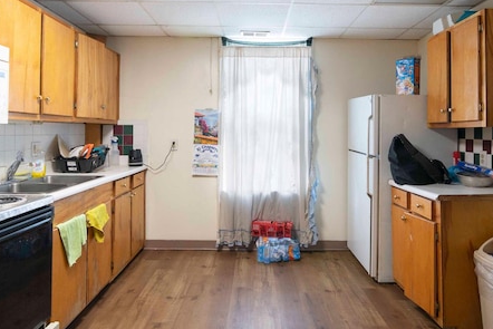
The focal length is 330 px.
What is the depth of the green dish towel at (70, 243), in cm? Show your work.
Edges: (71, 218), (71, 266)
Physical span ≈ 29.8 cm
Span in the image = 266 − 218 = 48 px
Distance = focal length × physical span ÷ span in the image = 330 × 29.8 ÷ 48 = 204.9 cm
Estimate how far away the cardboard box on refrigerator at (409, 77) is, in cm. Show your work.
Edges: (407, 56), (407, 94)
Physical span ≈ 33.8 cm
Span in the image = 94 − 56 = 38 px
Distance = focal length × physical span ÷ span in the image = 330 × 33.8 ÷ 38 = 293.5 cm
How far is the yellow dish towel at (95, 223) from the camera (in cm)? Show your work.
Edges: (94, 207), (103, 241)
Physical span ≈ 25.5 cm
Span in the image = √((103 − 94)² + (241 − 207)²) = 35 px
Distance = focal length × physical span ÷ span in the image = 330 × 25.5 ÷ 35 = 240.4 cm
